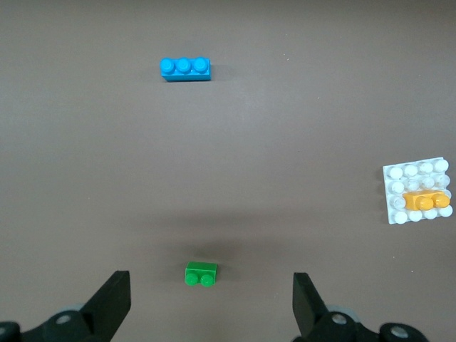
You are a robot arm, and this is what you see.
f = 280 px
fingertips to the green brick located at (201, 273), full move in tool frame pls 0.048 m left / 0.178 m down / 0.389 m forward
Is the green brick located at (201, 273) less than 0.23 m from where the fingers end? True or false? False
